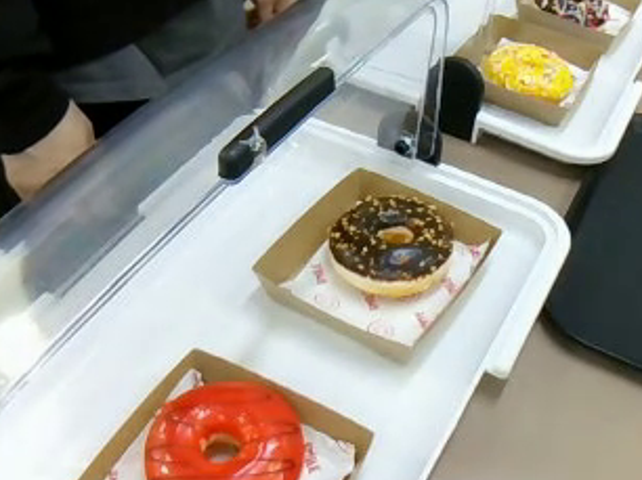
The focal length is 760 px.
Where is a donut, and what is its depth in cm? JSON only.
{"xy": [225, 441], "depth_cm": 42.8}
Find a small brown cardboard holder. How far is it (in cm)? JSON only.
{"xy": [290, 252], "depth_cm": 54.7}
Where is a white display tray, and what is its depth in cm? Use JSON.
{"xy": [194, 298], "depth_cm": 53.3}
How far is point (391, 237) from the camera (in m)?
0.560
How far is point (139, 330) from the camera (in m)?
0.509
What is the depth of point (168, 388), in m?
0.459
